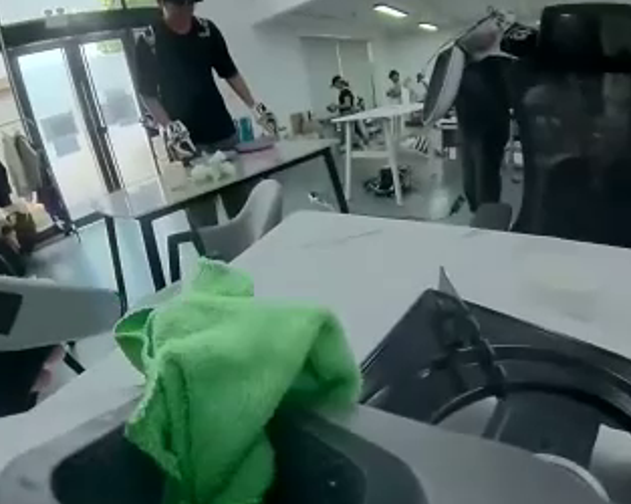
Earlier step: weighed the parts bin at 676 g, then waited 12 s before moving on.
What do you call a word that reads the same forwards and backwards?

A palindrome

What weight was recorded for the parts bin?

The parts bin was recorded at 676 g.

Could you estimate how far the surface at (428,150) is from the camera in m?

3.67

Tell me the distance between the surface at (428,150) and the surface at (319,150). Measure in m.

2.75

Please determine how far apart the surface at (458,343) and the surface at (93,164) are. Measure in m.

4.14

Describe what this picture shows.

A green cloth is bunched up at the front beside a black object on a white table, while people stand and work at other tables in a bright room behind.

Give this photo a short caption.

A crumpled green cloth in the foreground of a busy, bright workroom.

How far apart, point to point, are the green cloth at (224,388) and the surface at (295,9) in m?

5.15

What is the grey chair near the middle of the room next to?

The grey chair is next to the table where a person in a black shirt is standing.

